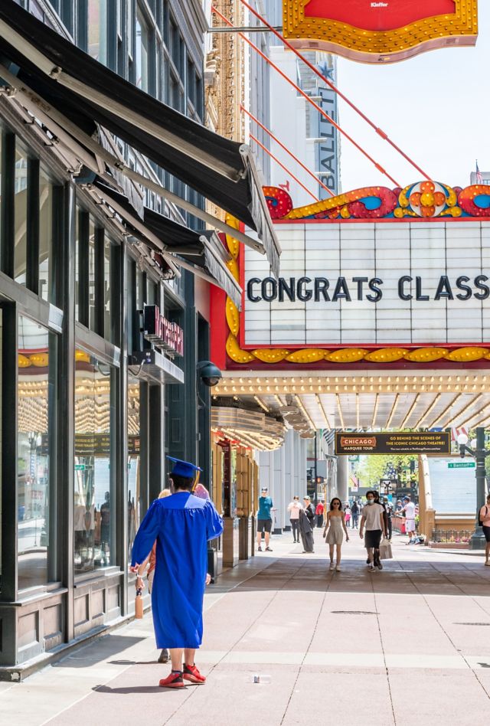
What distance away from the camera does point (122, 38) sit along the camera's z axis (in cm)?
1422

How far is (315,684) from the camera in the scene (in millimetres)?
9273

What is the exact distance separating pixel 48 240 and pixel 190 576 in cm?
368

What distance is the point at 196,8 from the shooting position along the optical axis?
21.3 meters

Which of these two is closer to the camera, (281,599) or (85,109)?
(85,109)

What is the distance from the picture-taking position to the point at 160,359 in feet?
49.1

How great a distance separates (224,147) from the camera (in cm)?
782

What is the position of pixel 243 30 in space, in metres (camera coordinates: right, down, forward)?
(-0.02, -6.17, 21.23)

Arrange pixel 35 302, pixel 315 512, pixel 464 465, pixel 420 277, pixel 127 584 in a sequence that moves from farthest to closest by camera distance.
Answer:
1. pixel 315 512
2. pixel 464 465
3. pixel 420 277
4. pixel 127 584
5. pixel 35 302

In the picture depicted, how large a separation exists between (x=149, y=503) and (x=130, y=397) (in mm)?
2075

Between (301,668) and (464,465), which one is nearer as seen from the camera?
(301,668)

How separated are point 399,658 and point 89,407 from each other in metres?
4.19

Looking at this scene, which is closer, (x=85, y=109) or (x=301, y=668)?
(x=85, y=109)

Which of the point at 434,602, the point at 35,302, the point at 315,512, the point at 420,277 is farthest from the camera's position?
the point at 315,512

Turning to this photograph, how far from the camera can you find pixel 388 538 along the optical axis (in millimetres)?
28672

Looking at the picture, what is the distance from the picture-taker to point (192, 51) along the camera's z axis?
21.5 m

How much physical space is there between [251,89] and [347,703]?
4460 cm

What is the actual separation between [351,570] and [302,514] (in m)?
7.30

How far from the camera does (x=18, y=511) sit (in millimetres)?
9539

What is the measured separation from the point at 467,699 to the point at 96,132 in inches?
204

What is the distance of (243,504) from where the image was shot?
27.4 meters

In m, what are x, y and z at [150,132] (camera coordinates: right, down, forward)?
(-0.64, -1.57, 7.77)

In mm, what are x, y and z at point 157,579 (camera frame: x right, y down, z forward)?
(-692, 1708, 9039)
